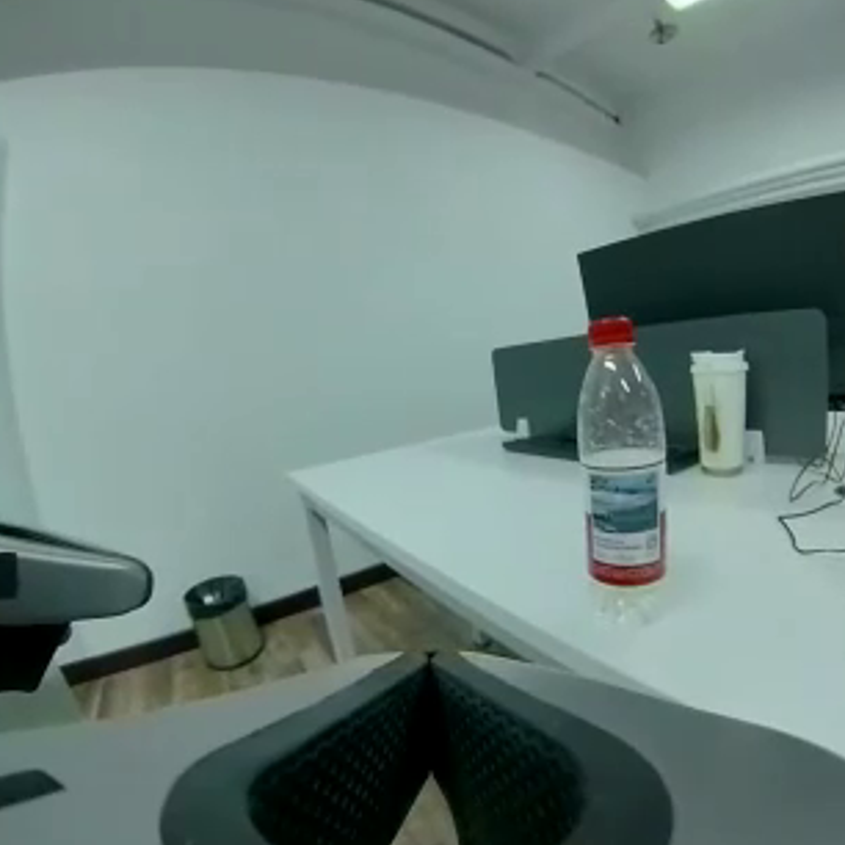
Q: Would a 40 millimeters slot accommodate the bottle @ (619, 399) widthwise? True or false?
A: false
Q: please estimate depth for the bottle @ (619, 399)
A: 0.273 meters
